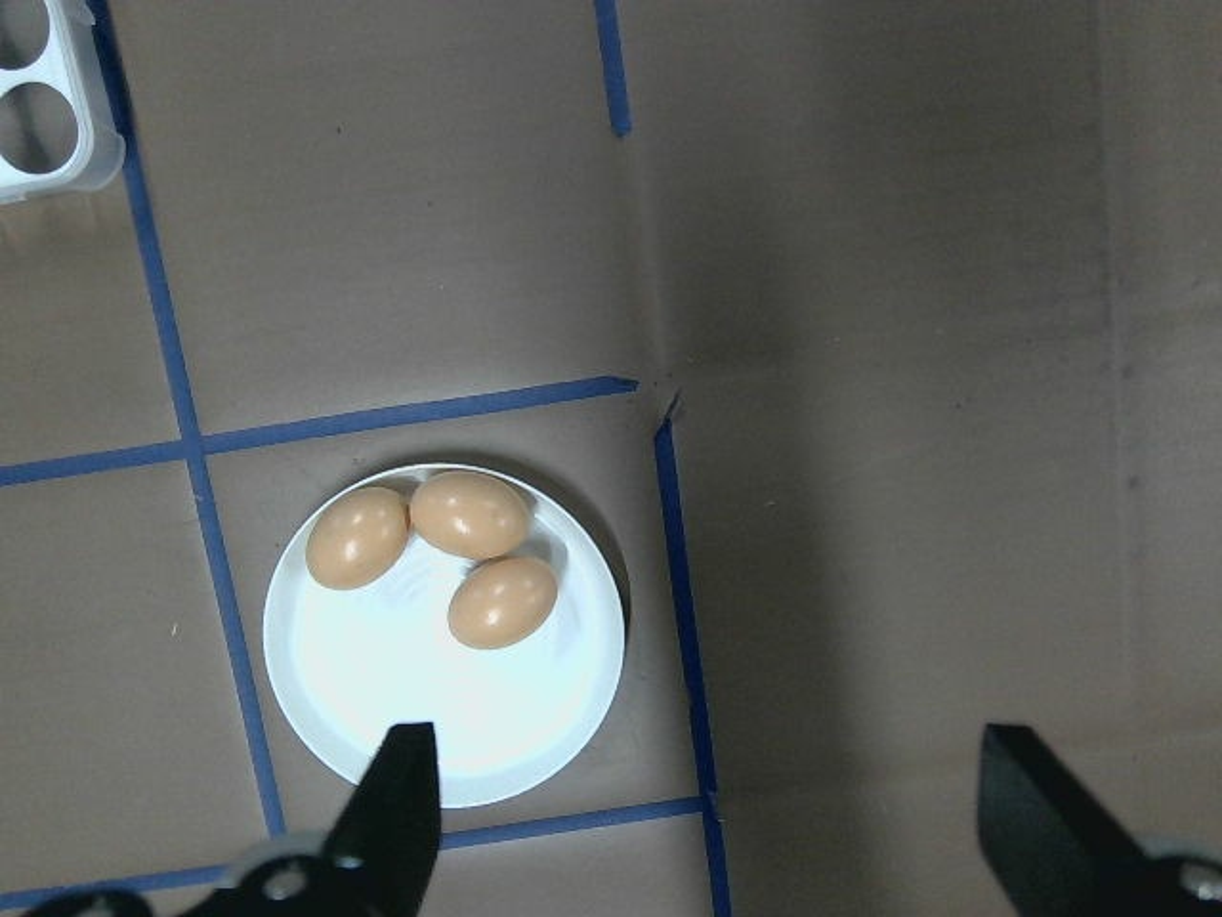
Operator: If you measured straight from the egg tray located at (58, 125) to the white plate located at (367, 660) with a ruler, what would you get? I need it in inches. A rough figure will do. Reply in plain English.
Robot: Taking depth into account, the egg tray located at (58, 125) and the white plate located at (367, 660) are 12 inches apart.
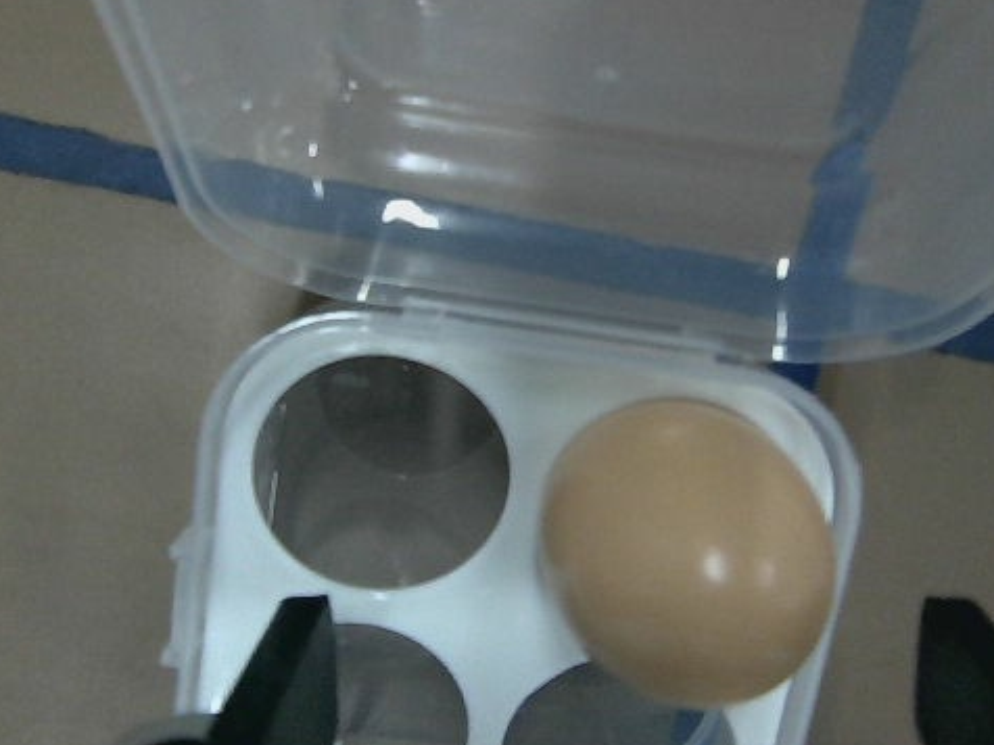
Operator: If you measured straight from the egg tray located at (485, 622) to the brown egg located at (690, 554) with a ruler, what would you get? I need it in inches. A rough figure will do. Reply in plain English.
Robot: Taking depth into account, the egg tray located at (485, 622) and the brown egg located at (690, 554) are 2 inches apart.
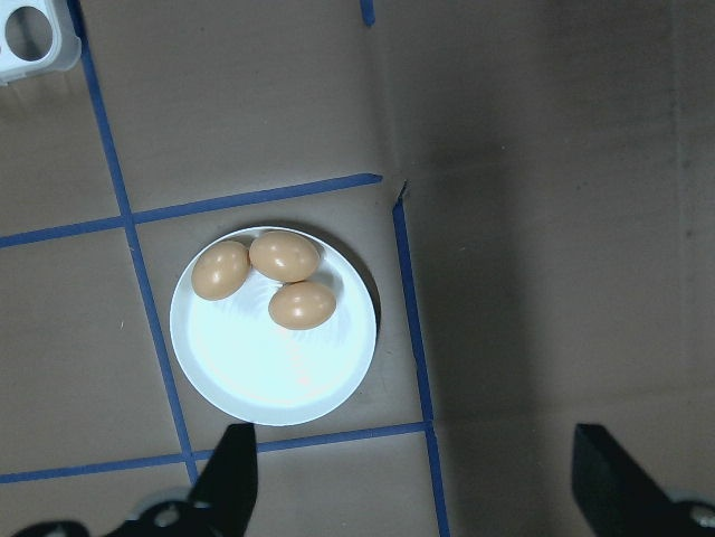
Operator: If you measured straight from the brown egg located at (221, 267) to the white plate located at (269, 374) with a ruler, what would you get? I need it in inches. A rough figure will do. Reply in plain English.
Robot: Taking depth into account, the brown egg located at (221, 267) and the white plate located at (269, 374) are 5 inches apart.
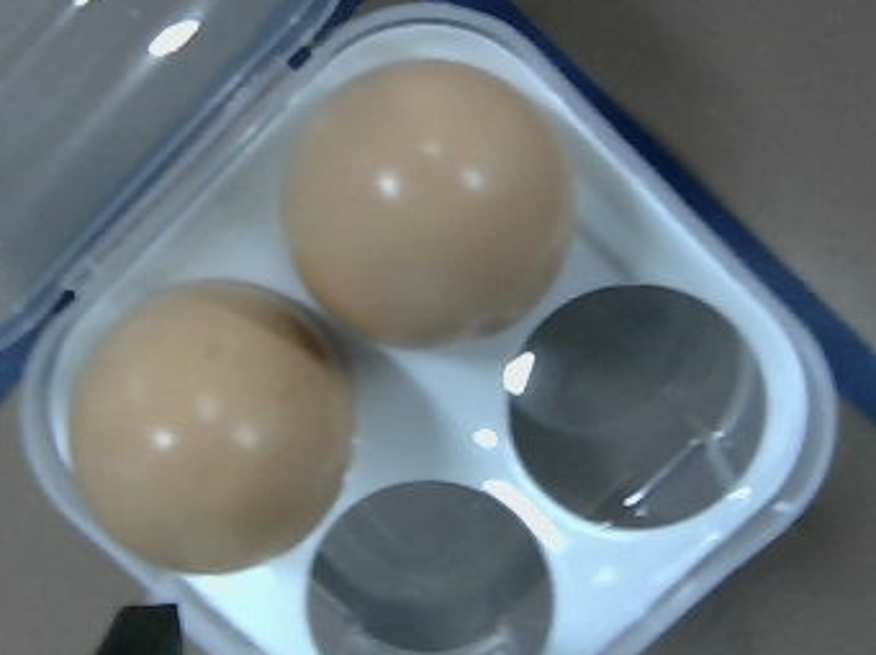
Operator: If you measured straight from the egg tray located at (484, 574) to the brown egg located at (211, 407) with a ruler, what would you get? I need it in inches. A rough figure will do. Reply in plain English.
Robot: Taking depth into account, the egg tray located at (484, 574) and the brown egg located at (211, 407) are 3 inches apart.
